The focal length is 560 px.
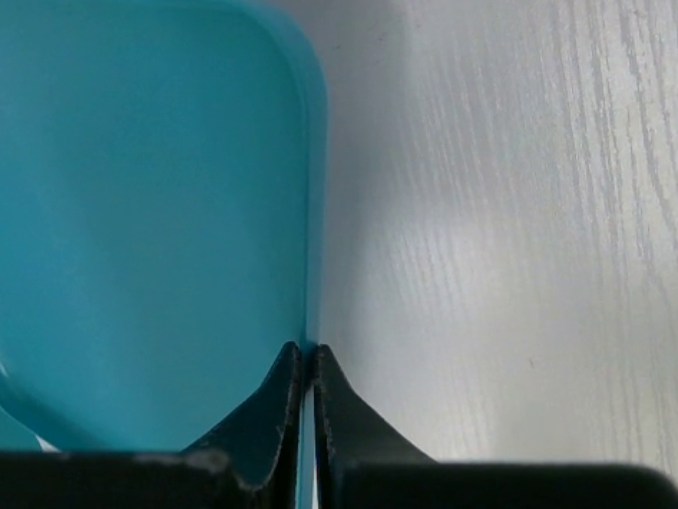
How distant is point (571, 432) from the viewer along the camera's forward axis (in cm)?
22.6

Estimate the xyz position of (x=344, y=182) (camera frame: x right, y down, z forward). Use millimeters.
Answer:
(2, -26, 204)

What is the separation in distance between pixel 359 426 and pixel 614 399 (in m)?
0.166

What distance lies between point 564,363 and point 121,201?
170mm

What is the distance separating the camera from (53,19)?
158 mm

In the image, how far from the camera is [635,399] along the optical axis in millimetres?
215

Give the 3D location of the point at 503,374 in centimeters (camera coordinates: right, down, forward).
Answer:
(6.5, 4.8, 22.2)

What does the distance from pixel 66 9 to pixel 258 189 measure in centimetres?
7.3

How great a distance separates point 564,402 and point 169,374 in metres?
0.152

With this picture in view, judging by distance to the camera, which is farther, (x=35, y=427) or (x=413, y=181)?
(x=35, y=427)

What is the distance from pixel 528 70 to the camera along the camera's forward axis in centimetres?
17.8

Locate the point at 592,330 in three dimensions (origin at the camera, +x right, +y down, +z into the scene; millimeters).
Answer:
(93, 28, 207)

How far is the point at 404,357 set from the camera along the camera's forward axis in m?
0.228

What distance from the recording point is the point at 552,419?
0.225 m

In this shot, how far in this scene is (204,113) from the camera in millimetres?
150

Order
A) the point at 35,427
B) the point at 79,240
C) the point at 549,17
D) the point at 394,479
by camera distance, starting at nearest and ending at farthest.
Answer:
the point at 394,479, the point at 549,17, the point at 79,240, the point at 35,427

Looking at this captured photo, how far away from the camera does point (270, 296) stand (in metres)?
0.164

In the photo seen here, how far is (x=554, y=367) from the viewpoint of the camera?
0.217 meters

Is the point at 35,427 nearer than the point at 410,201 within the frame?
No

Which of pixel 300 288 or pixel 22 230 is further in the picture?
pixel 22 230

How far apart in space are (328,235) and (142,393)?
0.309 ft

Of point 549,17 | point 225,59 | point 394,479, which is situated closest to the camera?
point 394,479

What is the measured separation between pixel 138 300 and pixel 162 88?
7.5 centimetres
